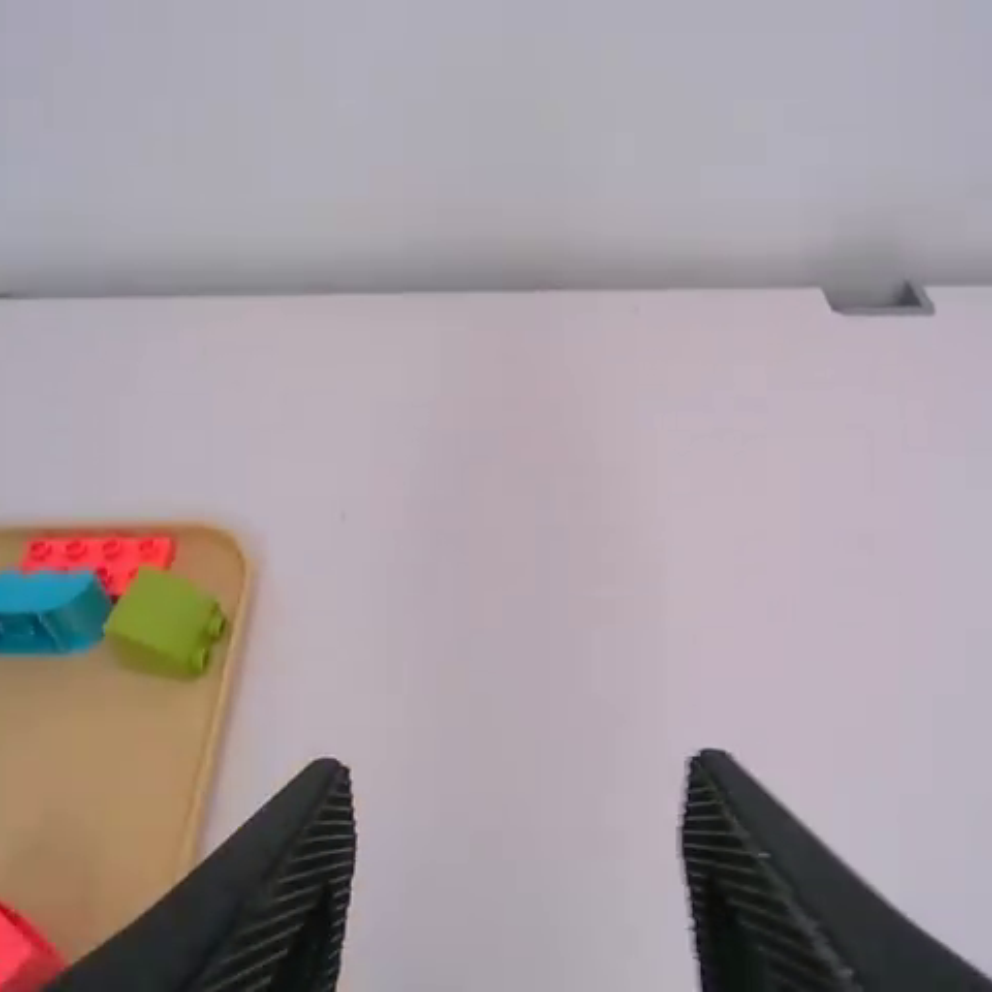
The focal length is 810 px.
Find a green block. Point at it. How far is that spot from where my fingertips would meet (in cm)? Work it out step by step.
Where the fingertips would meet: pixel (524, 796), depth: about 9.5 cm
Green block: pixel (164, 623), depth: about 31.7 cm
Forward = object depth - fingertip depth = 31.7 - 9.5 = 22.2 cm
Right of the fingertips: about -14.1 cm
Down from the fingertips: about 1.3 cm
Total distance = sqrt(forward^2 + right^2 + down^2) = sqrt(22.2^2 + (-14.1)^2 + 1.3^2) = 26.3 cm
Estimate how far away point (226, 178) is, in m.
0.48
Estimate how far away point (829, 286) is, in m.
0.55
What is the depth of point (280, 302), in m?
0.51
